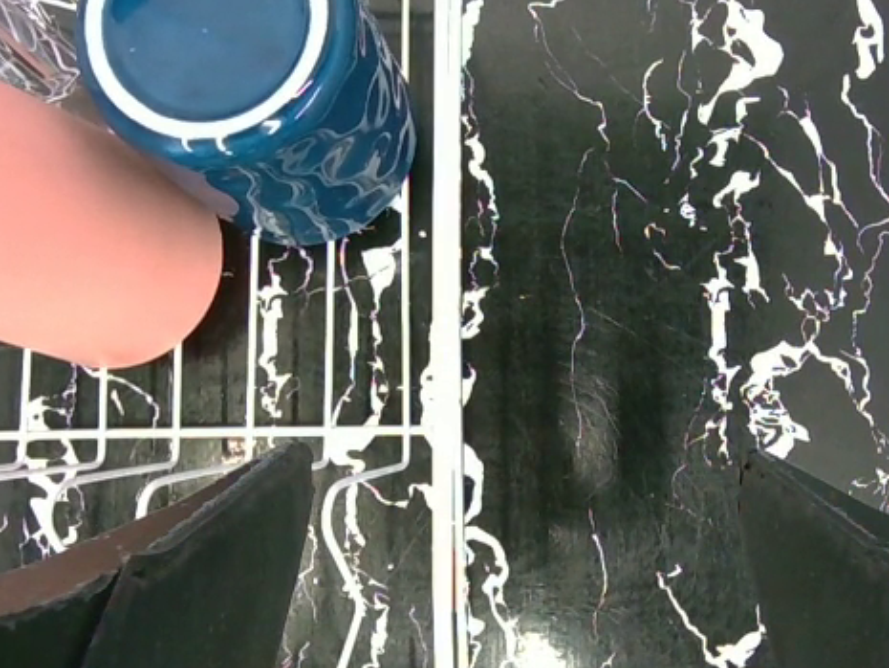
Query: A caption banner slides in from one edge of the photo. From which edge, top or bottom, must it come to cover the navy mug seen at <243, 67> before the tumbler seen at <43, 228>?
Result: top
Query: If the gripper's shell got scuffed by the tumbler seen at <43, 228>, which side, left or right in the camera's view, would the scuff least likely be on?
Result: right
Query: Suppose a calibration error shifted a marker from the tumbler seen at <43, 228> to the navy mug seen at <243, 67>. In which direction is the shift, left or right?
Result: right
